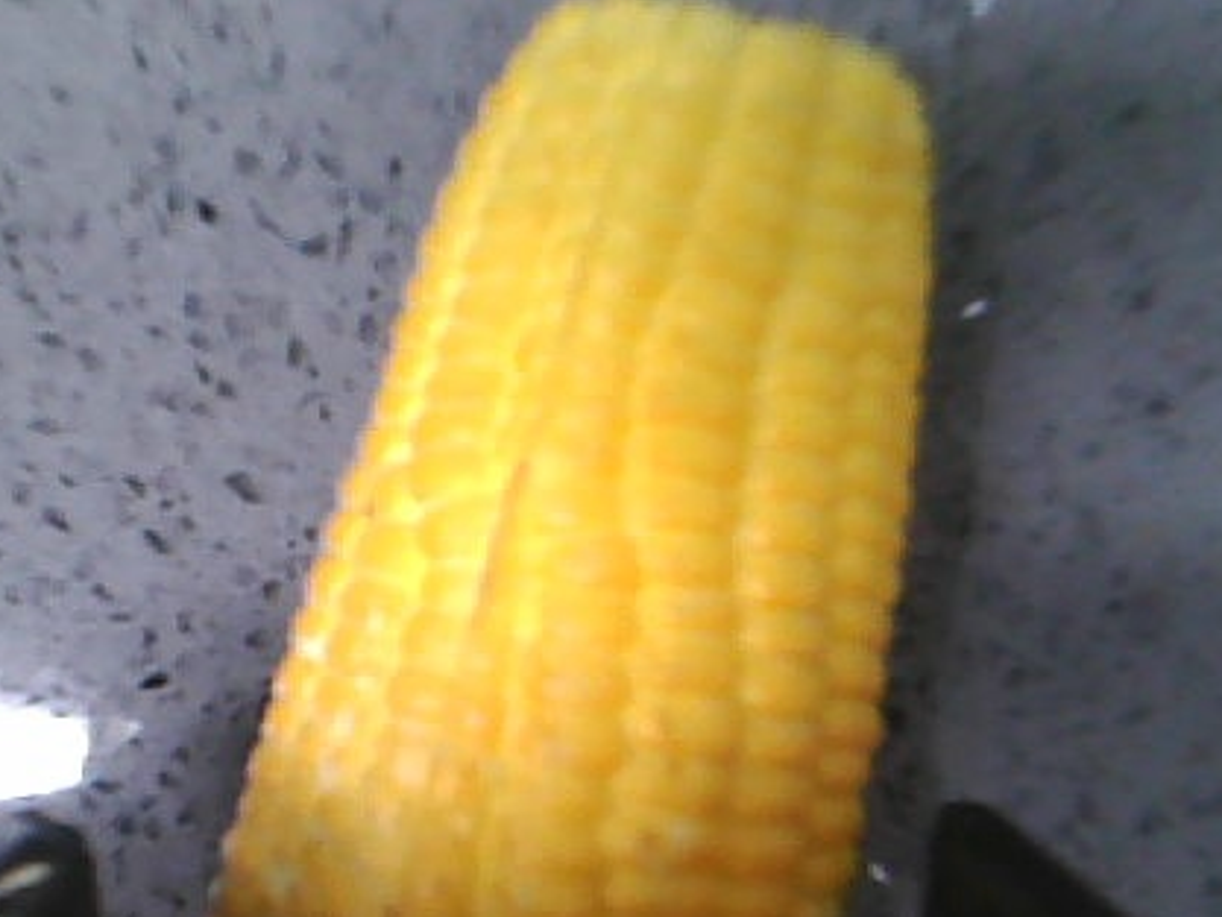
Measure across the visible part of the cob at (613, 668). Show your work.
Physical size ≈ 4.4 cm
Edges: (304, 609), (879, 720)
Size in the image = sqrt((879 - 304)^2 + (720 - 609)^2) = 586 px
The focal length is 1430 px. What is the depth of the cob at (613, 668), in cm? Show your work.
Distance from the camera = focal length * physical size / size in the image = 1430 * 4.4 / 586 = 10.7 cm
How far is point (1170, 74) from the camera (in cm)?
14.9
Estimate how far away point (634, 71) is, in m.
0.109
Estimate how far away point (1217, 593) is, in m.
0.150
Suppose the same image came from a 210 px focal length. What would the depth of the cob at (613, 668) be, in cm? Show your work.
Distance from the camera = focal length * physical size / size in the image = 210 * 4.4 / 586 = 1.6 cm
